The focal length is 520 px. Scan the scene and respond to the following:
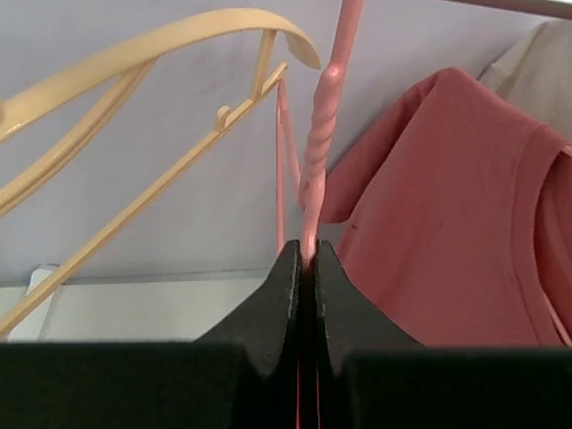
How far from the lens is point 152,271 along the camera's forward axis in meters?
0.636

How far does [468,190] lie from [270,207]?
25.6 cm

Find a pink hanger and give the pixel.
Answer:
(324, 132)

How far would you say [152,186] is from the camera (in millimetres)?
496

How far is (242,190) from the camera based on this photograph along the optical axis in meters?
0.530

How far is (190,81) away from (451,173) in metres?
0.210

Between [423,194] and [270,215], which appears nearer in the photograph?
[423,194]

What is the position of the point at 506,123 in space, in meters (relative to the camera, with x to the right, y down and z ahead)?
(0.134, -0.055, 0.304)

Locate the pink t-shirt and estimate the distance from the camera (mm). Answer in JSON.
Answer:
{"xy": [468, 211], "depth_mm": 352}

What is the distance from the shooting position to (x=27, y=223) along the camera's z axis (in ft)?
1.747

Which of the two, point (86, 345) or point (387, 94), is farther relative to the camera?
point (387, 94)

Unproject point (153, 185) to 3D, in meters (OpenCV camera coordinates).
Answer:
(-0.124, -0.028, 0.494)

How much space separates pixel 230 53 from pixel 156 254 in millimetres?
299

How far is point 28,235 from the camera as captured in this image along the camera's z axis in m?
0.550

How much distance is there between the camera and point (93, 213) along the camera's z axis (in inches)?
20.88

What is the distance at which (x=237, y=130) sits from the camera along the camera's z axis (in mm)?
454

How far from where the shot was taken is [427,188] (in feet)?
1.282

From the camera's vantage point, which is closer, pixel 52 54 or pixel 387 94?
pixel 52 54

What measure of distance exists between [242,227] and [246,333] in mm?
504
